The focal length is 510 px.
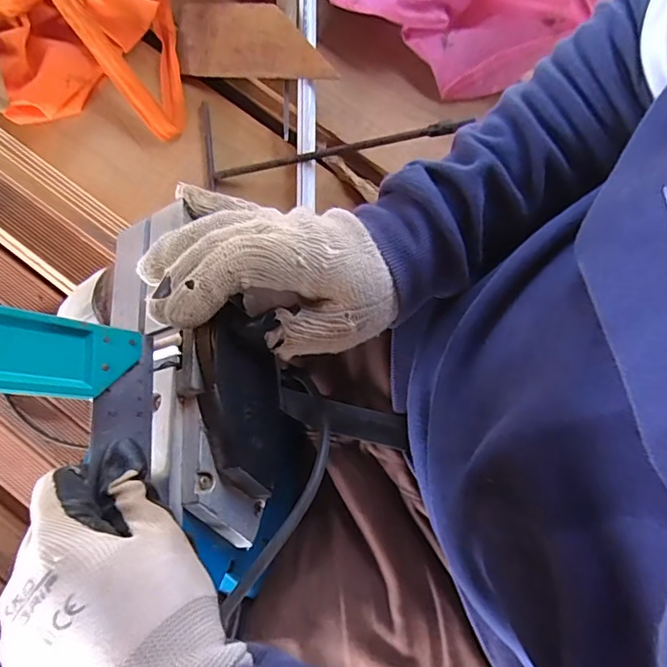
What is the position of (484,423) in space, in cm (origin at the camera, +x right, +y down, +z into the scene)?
(8.3, 5.0, 29.0)

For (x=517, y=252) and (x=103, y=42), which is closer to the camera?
(x=517, y=252)

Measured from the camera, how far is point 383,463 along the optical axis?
0.366m

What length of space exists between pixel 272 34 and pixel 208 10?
8.6 centimetres

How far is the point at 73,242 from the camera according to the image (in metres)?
0.725

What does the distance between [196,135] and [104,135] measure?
105mm

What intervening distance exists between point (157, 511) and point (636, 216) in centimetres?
25.1

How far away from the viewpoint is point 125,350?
27.6cm

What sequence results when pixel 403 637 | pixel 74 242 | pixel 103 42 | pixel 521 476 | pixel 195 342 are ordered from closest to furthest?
1. pixel 521 476
2. pixel 195 342
3. pixel 403 637
4. pixel 103 42
5. pixel 74 242

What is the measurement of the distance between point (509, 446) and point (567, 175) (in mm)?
177

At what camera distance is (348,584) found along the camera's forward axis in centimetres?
34.3

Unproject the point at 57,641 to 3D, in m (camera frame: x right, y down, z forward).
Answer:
(-0.105, 0.117, 0.183)

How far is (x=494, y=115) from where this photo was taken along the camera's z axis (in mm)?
350

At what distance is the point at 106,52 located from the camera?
0.551 meters

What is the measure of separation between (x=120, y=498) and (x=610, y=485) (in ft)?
0.750

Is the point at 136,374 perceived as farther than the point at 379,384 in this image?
No

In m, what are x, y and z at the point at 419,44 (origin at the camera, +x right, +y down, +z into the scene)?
(0.094, -0.325, 0.596)

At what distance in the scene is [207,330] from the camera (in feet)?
0.963

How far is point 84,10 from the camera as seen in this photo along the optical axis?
545 millimetres

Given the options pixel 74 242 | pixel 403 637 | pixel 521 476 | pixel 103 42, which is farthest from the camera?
pixel 74 242

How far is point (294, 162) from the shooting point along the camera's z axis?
0.564 m

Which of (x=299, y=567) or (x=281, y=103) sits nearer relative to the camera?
(x=299, y=567)

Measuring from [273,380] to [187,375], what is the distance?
0.052 meters
